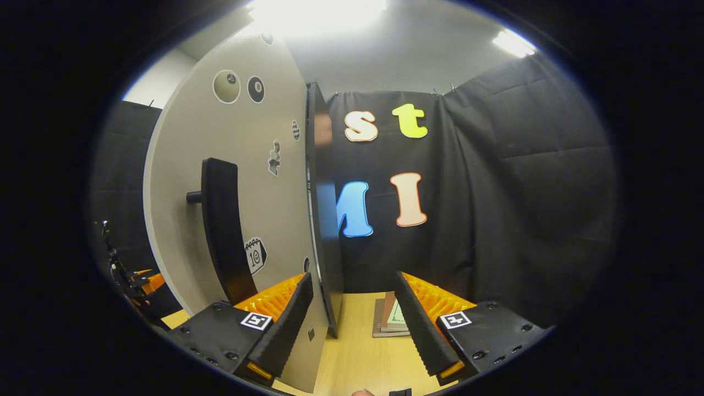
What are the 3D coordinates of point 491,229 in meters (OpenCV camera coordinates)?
(0.602, 0.134, 0.579)

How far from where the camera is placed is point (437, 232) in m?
0.775

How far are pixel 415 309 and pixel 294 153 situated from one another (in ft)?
0.967

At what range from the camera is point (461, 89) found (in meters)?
0.635

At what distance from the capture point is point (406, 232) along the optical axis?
793 millimetres

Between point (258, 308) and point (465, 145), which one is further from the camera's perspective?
point (465, 145)

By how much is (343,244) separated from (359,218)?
16.2 cm

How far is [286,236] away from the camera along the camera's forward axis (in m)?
0.231

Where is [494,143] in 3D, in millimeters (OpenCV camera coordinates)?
(603, -286, 530)

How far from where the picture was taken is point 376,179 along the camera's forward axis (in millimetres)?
800

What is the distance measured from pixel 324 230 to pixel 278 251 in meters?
0.195

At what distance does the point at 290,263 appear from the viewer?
22.7 centimetres

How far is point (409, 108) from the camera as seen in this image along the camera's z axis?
2.671 ft

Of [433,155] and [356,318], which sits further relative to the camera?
[433,155]

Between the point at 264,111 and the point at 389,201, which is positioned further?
the point at 389,201

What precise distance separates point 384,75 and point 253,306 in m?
1.283

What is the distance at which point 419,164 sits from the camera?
0.799 metres
